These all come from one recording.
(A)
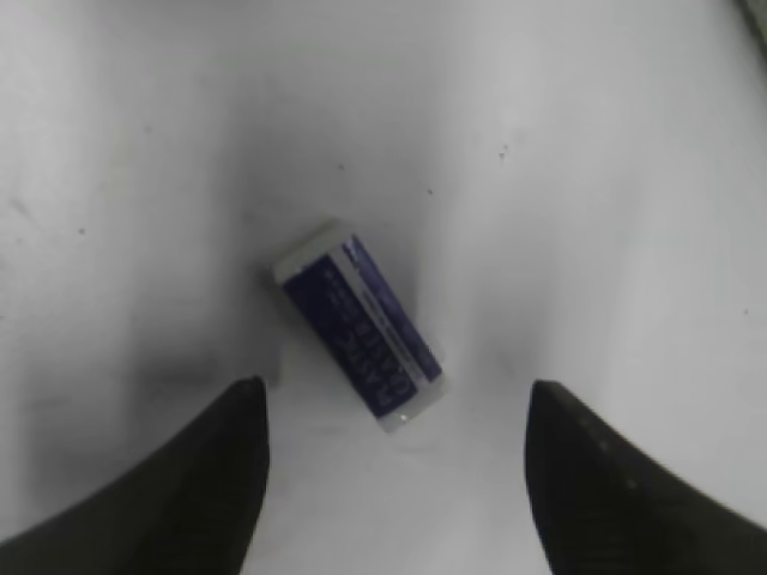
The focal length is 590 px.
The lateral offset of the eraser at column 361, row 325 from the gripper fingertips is 0.8 centimetres to the left.
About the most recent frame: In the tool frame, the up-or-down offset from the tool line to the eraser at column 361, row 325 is 1.5 centimetres up.
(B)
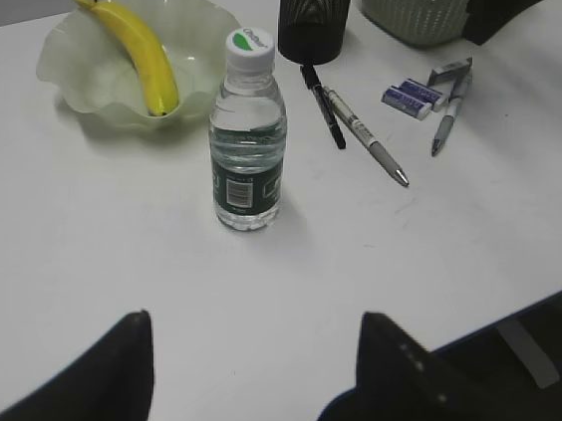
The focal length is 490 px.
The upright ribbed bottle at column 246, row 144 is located 24.2 centimetres from the end effector's fingertips.
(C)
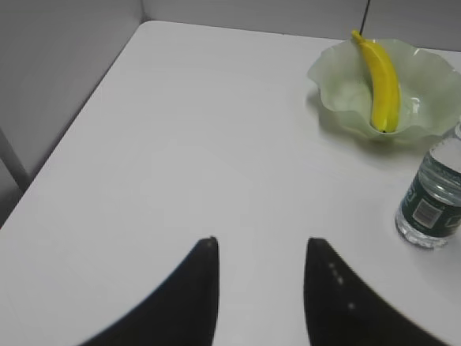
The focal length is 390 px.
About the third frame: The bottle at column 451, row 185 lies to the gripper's right.
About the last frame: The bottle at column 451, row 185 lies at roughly 33.8 centimetres from the camera.
